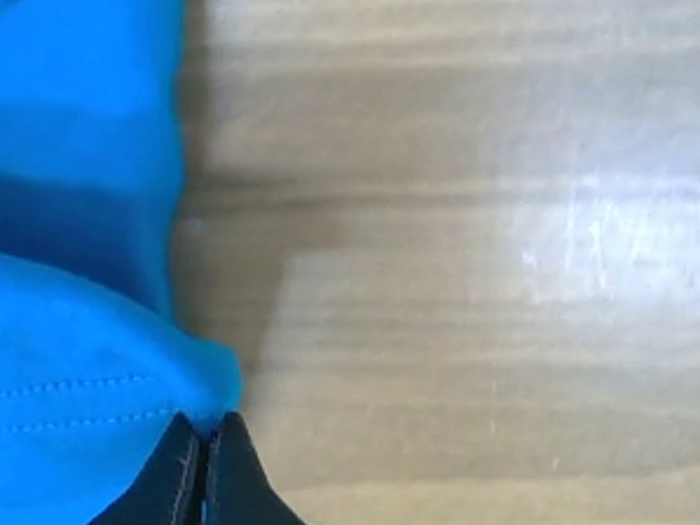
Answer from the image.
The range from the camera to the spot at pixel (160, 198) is 17.9 cm.
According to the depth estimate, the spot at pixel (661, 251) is 19.4 cm from the camera.
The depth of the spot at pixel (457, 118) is 18.5 cm.
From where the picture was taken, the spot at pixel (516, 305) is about 20.0 cm away.
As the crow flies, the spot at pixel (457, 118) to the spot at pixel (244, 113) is 4.2 cm.
